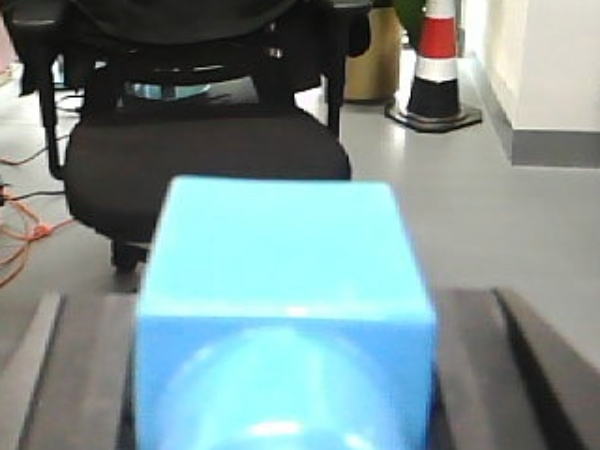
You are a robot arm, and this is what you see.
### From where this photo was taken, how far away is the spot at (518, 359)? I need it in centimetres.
Close to 9.8 centimetres.

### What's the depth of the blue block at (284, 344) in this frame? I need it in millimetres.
Depth: 86 millimetres.

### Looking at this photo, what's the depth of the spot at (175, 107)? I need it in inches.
Somewhere near 72.3 inches.

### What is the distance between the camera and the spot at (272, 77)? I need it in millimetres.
Roughly 1859 millimetres from the viewpoint.

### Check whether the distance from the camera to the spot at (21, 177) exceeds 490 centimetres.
No.

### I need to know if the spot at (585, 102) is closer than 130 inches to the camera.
Yes.

